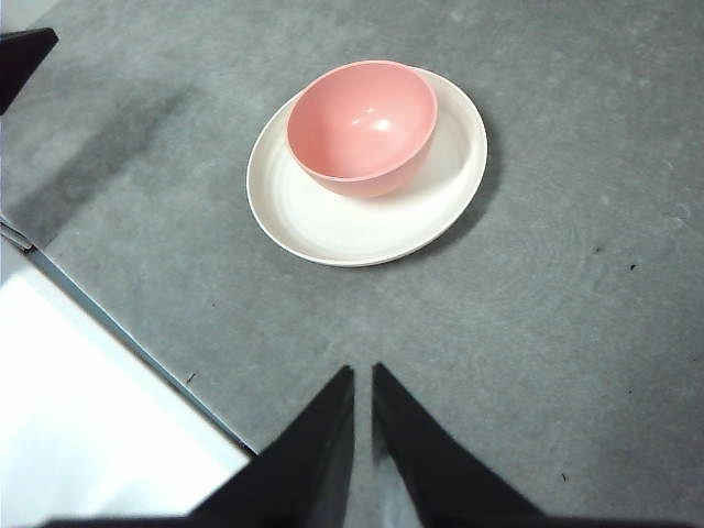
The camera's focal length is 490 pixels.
### What depth does the camera see the surface at 114,348 at? In millimeters, please. No need to be exact.
411

### Depth check: which is nearer the camera, the surface at 557,245 or the surface at 387,411?
surface at 387,411

### how far away is the surface at 2,418 from the camera in this shot
In millimeters, please. No need to be exact.
403

### What distance separates the surface at 194,317 from the camera? In millimeters, please. No need to be exact.
405

### Depth to the surface at 662,36, please. In millimeters, please. No need to be exact.
423

### what is distance of the surface at 576,58 to the camera
In millimeters, please. No need to be exact.
433

